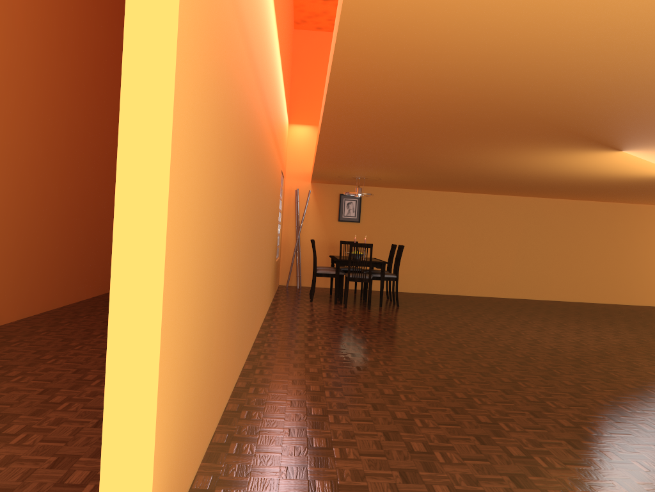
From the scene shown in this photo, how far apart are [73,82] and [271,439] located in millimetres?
4633

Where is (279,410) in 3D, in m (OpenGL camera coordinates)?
(-0.23, -0.81, -2.79)

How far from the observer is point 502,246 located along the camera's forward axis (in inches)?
374

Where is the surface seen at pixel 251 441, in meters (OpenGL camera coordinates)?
(-0.32, -0.81, -2.36)

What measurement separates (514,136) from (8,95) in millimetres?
3927

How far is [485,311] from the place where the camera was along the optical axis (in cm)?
749

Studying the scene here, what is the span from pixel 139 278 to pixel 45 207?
172 inches

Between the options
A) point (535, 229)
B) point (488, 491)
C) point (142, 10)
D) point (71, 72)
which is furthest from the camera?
point (535, 229)

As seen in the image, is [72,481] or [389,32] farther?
[389,32]

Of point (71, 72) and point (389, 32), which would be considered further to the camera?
point (71, 72)

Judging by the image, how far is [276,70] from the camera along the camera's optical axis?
5.16 m

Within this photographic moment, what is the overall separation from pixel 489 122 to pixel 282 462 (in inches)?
107

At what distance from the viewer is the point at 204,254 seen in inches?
75.3

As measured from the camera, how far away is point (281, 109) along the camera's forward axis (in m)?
6.67

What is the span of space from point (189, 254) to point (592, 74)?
214 centimetres

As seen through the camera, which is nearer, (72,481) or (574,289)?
(72,481)

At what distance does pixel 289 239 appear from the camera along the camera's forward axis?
9345mm

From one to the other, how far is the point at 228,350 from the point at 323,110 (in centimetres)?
188

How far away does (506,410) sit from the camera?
3029 millimetres

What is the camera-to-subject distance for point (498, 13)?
2058 millimetres

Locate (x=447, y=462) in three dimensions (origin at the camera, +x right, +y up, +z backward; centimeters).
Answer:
(48, -86, -226)

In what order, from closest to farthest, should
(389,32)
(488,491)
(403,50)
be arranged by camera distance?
1. (488,491)
2. (389,32)
3. (403,50)

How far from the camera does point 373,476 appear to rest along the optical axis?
2.09 meters
